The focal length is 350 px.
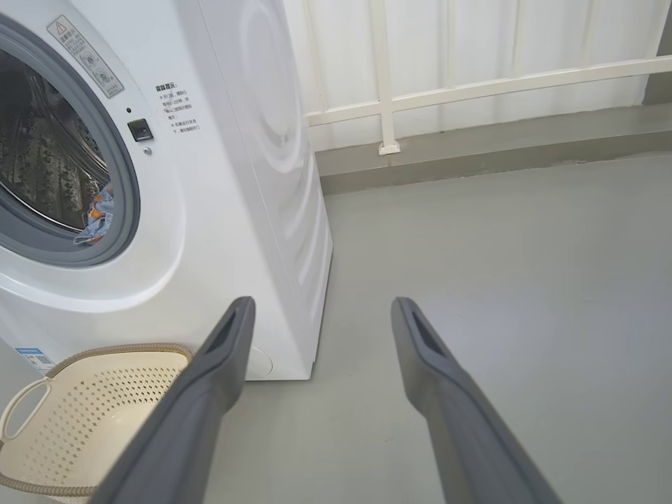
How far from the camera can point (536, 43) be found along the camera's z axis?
3.411 feet

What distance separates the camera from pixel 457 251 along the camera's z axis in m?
0.823

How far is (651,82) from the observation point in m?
1.146

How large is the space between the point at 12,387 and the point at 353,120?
1205 mm

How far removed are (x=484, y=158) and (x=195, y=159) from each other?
97.9cm

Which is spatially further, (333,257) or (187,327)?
(333,257)

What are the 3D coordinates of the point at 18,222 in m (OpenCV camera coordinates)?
(-0.490, -0.045, 0.483)

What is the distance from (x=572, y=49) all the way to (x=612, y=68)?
12.9cm

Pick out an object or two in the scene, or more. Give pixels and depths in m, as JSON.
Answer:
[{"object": "white railing", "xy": [495, 87], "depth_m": 1.059}]

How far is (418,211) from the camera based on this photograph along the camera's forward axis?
1006 millimetres

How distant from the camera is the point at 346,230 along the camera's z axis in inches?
39.21

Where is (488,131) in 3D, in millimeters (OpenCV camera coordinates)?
(524, -411, 1198)

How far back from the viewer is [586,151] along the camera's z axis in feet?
3.456

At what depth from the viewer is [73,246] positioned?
49.5 centimetres

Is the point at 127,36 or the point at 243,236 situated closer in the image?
the point at 127,36

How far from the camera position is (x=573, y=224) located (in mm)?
828

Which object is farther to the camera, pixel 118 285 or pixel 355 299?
pixel 355 299

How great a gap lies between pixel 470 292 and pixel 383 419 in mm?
322
